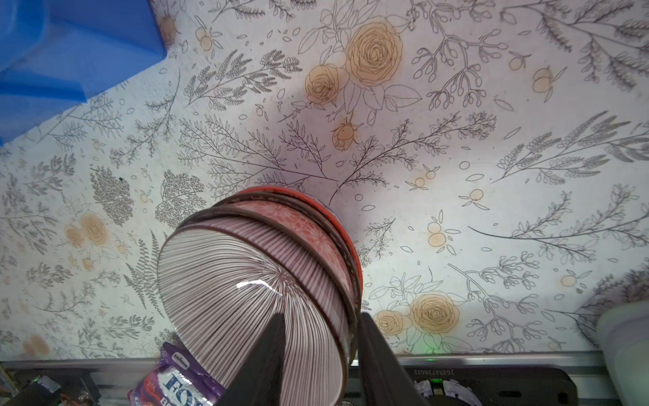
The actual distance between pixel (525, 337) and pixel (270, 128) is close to 26.4cm.
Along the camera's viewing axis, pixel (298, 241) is 9.6cm out.
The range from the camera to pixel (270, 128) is 19.3cm.
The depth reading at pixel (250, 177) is 20.9cm.
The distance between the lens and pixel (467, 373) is 18.9cm.
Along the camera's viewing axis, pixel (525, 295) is 17.7cm out.
